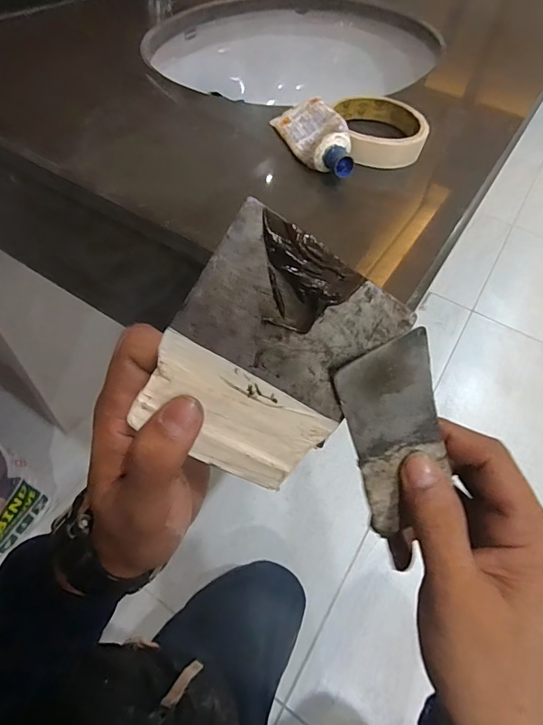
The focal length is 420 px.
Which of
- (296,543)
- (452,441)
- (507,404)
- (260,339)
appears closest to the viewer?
(260,339)

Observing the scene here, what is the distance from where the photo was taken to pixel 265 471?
0.658 feet

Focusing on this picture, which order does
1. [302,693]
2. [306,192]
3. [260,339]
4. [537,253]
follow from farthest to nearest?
[537,253] → [302,693] → [306,192] → [260,339]

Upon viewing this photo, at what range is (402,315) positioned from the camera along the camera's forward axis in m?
0.180

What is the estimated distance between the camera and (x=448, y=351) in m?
1.316

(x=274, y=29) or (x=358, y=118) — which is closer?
(x=358, y=118)

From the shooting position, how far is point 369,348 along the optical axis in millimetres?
183

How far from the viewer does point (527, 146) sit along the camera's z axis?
7.479 ft

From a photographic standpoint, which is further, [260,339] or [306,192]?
[306,192]

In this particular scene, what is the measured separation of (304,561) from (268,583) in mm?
302

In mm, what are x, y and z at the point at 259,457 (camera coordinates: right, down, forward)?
(-6, 44, 196)

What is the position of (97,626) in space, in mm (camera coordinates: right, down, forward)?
(-120, 180, 290)

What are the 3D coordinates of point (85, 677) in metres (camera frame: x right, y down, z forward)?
(-0.160, 0.270, 0.364)

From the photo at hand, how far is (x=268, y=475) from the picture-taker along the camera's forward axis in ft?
0.665

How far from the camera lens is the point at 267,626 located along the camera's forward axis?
606 millimetres

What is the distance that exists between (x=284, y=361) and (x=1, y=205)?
1.764 feet

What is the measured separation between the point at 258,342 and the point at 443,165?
27.8 centimetres

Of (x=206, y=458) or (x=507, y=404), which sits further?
(x=507, y=404)

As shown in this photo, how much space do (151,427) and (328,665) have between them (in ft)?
2.903

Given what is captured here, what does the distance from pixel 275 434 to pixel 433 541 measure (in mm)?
82

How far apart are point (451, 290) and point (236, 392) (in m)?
1.553

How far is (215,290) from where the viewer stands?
0.529ft

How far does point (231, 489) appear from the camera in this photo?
984 millimetres
